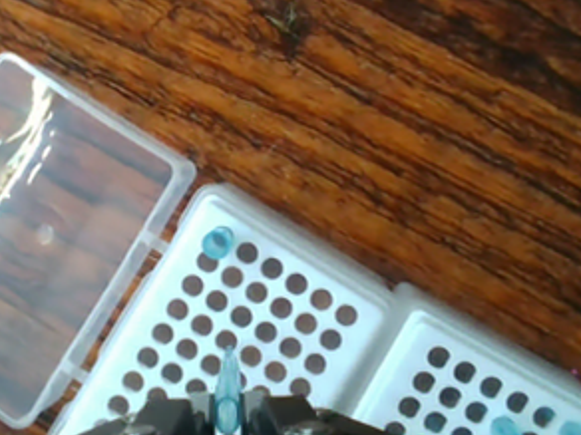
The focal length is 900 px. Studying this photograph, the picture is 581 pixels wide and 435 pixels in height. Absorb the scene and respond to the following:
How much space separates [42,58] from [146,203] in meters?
0.076

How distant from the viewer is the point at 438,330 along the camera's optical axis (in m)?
0.328

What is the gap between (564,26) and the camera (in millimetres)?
368

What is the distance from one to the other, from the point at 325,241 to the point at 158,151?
82 mm

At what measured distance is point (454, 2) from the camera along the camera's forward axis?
1.206 feet

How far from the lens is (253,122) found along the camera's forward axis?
376 mm

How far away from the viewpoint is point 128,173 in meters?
0.377

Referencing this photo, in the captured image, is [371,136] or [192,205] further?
[371,136]

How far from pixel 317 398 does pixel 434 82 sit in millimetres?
137

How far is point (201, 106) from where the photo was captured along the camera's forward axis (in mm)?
376

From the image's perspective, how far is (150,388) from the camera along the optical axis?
0.333 metres

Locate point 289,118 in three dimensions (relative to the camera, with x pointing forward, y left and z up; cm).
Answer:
(37.5, 0.0, 4.2)

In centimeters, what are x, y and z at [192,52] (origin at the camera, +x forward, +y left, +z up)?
(37.3, 4.1, 6.9)

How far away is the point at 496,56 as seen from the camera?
37.0cm

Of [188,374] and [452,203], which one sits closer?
[188,374]

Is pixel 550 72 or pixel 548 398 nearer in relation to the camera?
pixel 548 398

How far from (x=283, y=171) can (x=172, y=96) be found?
5.7 cm

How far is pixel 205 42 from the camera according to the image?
0.372 m

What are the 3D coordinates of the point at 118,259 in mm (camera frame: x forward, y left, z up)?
(382, 73, -18)

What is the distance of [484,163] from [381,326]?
91 millimetres
